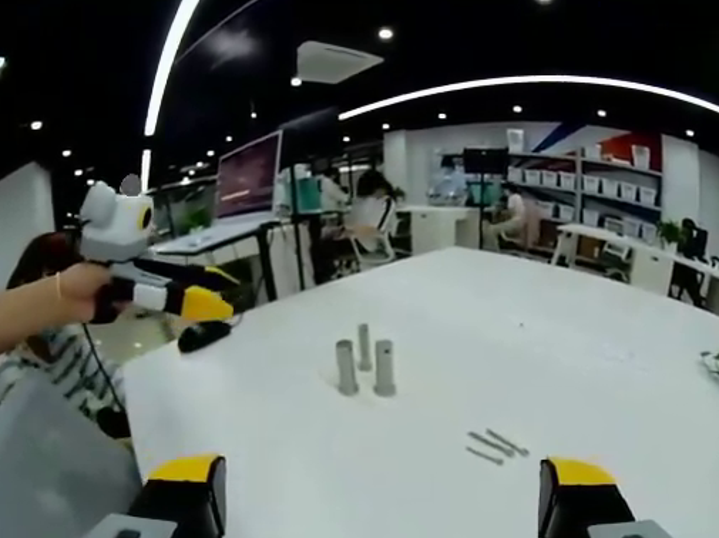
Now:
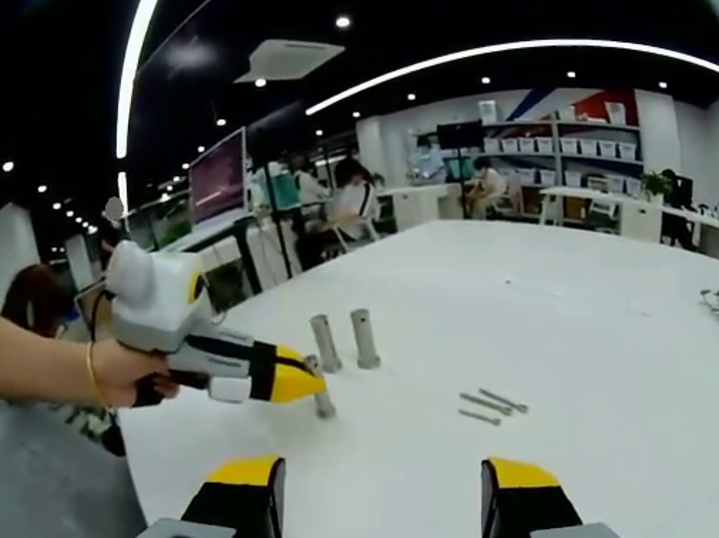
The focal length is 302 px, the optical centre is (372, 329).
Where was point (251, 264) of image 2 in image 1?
[269, 268]
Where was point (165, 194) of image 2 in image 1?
[186, 177]
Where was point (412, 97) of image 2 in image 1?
[442, 116]
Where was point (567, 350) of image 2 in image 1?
[569, 401]
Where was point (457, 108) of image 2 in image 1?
[485, 133]
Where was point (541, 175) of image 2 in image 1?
[560, 210]
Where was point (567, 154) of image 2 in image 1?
[588, 192]
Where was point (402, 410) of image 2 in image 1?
[414, 441]
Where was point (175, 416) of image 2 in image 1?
[188, 416]
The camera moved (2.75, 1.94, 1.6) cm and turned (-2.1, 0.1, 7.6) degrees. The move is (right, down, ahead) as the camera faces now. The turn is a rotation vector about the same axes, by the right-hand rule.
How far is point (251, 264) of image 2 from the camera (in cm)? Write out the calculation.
In image 1: (269, 268)
Lens distortion: too large to triangulate
Depth ≈ 91.9 cm
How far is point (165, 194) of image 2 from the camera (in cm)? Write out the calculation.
In image 1: (186, 177)
Lens distortion: too large to triangulate
Depth ≈ 410.0 cm
